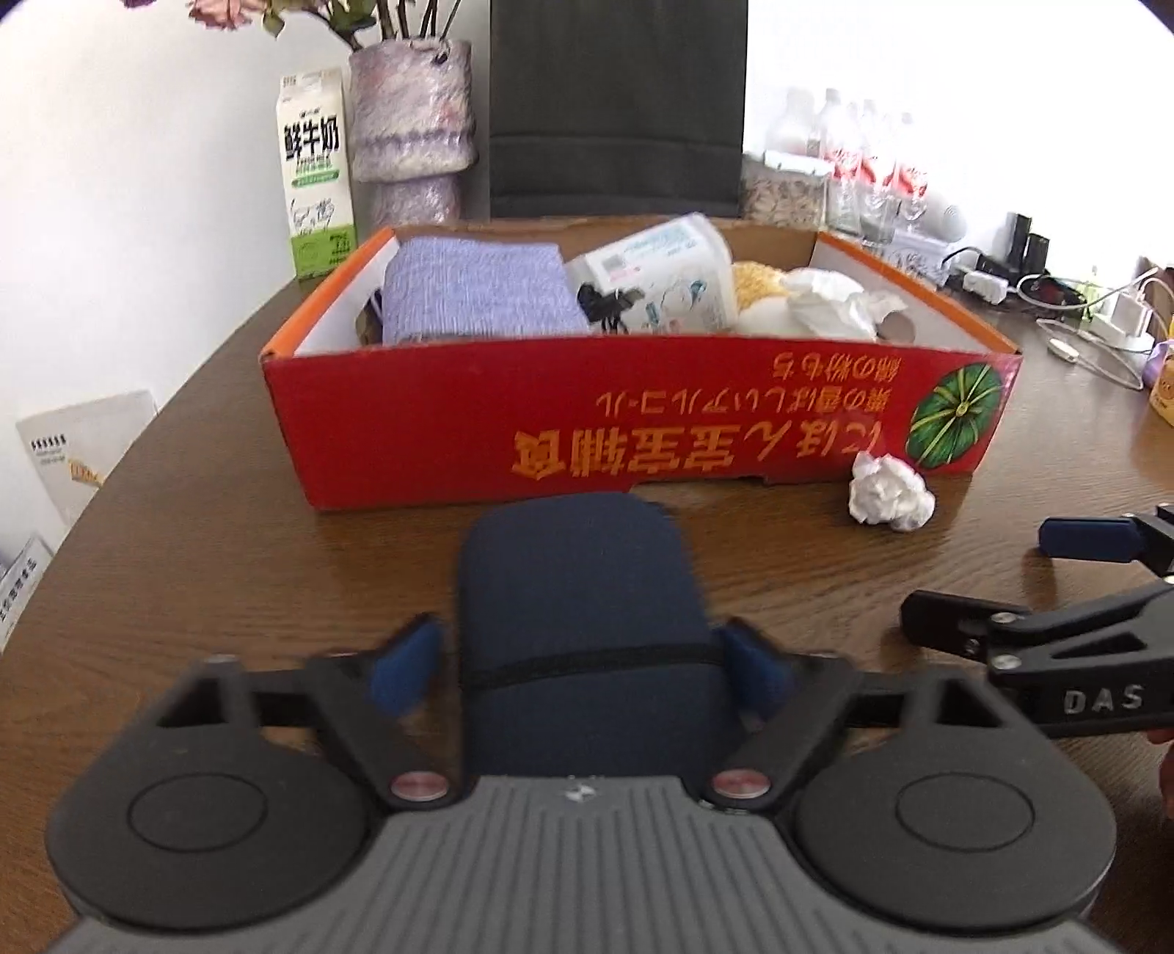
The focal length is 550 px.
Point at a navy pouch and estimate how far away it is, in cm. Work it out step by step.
Pixel: (580, 588)
Edge pixels: (457, 638), (720, 633)
Apparent size = sqrt((720 - 457)**2 + (638 - 633)**2) = 263 px
Actual size ~ 6.7 cm
Distance = focal length * actual size / apparent size = 550 * 6.7 / 263 = 14.0 cm
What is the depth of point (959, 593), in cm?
17.6
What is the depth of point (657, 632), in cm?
13.0
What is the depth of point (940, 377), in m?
0.193
